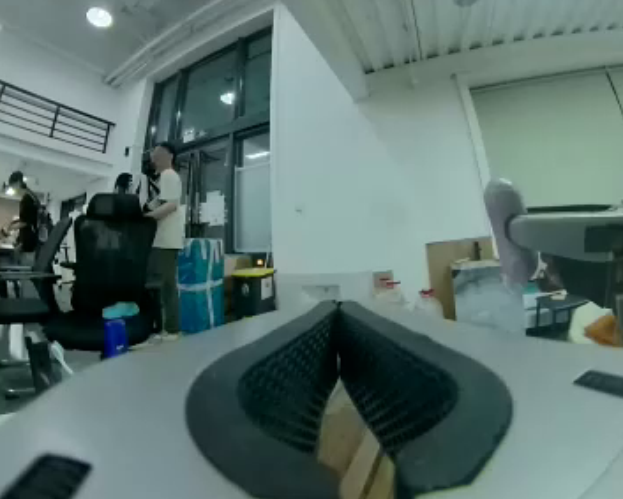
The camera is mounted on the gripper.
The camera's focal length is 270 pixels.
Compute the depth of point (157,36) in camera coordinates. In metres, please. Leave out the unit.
3.33
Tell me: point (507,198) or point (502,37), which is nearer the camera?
point (507,198)
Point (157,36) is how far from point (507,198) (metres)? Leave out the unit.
5.56
